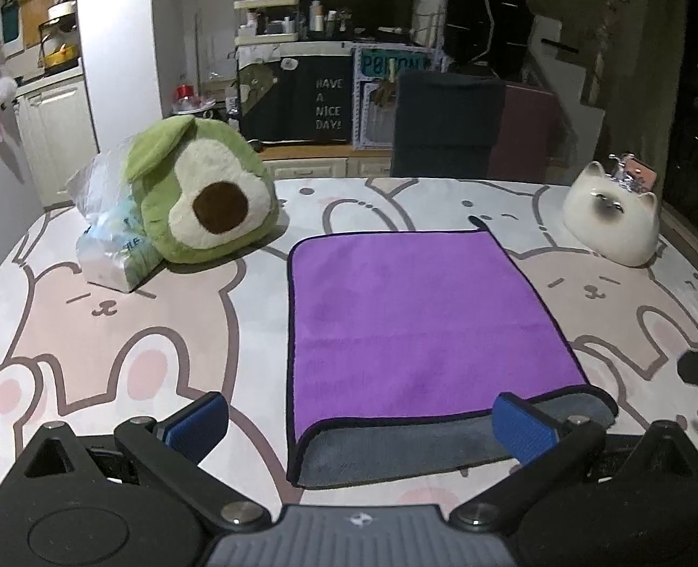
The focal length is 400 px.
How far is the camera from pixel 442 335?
0.39m

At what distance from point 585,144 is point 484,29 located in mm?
1040

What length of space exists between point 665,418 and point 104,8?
2.42 meters

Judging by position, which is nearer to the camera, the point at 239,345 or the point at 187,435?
the point at 187,435

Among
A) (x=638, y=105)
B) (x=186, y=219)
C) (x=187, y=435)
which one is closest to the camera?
(x=187, y=435)

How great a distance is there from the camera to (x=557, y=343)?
0.39 meters

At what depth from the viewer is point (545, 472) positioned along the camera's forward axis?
6.8 centimetres

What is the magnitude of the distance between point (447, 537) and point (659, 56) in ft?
10.94

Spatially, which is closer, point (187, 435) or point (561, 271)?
point (187, 435)

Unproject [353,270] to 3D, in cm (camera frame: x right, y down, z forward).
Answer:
(0.5, -1.5, 46.6)

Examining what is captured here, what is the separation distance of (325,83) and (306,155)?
41.1 cm

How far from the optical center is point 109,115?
1744mm

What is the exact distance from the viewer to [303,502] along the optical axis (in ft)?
0.85

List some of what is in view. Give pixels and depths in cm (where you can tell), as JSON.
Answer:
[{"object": "white cat-shaped ceramic holder", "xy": [611, 220], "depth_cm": 49.5}, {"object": "clear plastic bag", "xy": [104, 238]}, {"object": "dark chair", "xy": [447, 131], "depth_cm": 123.0}, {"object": "green avocado plush", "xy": [200, 196], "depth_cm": 43.7}, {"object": "purple towel", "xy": [415, 319], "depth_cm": 40.8}]

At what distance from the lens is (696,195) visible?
6.672ft

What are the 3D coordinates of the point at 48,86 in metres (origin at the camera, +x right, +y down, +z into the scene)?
(-1.675, -1.123, 1.557)

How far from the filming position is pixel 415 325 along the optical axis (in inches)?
15.77

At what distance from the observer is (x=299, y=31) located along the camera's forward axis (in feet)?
5.83
